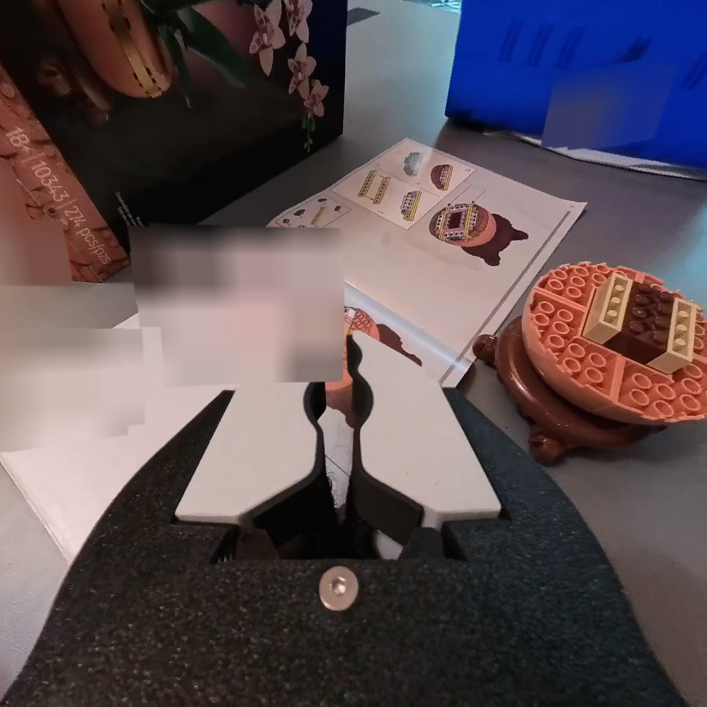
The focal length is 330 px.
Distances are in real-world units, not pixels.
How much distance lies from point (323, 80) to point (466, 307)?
8.85 inches

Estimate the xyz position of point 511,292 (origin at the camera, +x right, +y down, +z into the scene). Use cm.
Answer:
(10.5, -4.0, 22.9)

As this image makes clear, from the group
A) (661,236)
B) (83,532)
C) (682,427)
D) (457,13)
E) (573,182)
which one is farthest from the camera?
(457,13)

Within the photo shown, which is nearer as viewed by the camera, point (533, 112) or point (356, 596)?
point (356, 596)

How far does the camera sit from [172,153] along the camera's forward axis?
205mm

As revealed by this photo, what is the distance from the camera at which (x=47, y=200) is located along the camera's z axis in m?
0.17

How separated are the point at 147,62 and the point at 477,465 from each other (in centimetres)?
24.4

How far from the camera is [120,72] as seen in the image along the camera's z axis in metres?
0.16

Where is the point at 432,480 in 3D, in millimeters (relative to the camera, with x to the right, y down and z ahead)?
(16, 27, 70)

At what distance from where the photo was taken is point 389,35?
0.51 meters

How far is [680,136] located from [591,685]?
409mm

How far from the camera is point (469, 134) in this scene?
35.0 cm

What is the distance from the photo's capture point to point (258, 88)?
23.1 centimetres

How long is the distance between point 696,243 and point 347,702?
14.64 inches

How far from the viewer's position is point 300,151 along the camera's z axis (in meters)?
0.30

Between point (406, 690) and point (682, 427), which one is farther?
point (682, 427)

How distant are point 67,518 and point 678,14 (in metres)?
0.47

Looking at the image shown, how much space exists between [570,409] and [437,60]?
52.0 centimetres

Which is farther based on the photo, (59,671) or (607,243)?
(607,243)

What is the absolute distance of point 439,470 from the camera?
0.237 ft

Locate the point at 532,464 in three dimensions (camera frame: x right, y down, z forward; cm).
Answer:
(3.9, 2.4, 7.4)

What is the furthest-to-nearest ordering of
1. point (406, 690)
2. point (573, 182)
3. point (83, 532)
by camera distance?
point (573, 182), point (83, 532), point (406, 690)

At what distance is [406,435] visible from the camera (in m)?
0.08
